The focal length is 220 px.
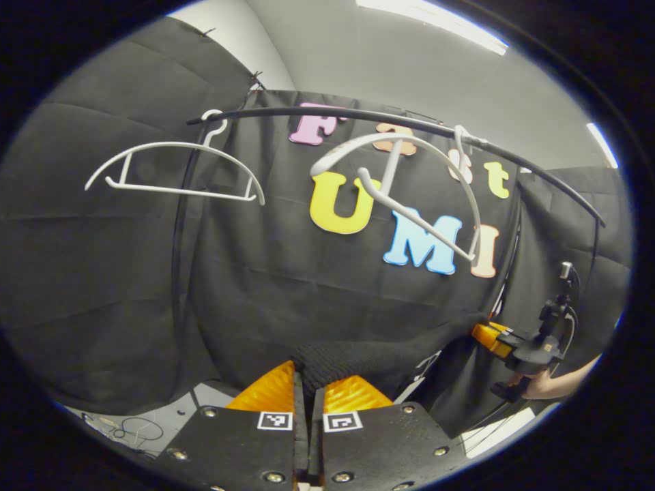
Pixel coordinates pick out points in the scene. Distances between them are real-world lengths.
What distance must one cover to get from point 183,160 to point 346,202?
30.41 inches

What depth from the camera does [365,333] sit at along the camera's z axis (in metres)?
0.920

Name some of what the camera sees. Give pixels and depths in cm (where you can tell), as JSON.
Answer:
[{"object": "black rail", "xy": [349, 114], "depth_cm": 26.6}, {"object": "black knitted garment", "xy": [375, 354]}]

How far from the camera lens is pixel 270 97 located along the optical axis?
938mm

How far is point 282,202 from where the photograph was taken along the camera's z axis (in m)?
0.962

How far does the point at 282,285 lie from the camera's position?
3.078 ft

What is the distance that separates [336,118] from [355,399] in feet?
4.006

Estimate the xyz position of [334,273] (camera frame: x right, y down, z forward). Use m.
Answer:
(0.033, 0.138, 0.949)

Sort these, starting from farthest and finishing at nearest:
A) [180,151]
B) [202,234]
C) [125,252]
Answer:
[202,234], [180,151], [125,252]

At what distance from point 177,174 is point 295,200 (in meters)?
0.551

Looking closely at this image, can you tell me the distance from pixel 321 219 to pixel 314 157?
34.9 cm

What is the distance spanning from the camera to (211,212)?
2.935ft

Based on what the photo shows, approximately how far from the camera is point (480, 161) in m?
0.961

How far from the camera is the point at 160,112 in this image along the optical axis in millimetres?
494

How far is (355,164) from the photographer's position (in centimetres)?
98.9

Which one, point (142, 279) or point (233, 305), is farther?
point (233, 305)

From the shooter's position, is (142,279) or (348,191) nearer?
(142,279)

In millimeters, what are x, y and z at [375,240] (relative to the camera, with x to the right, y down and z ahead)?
(217, -26, 963)
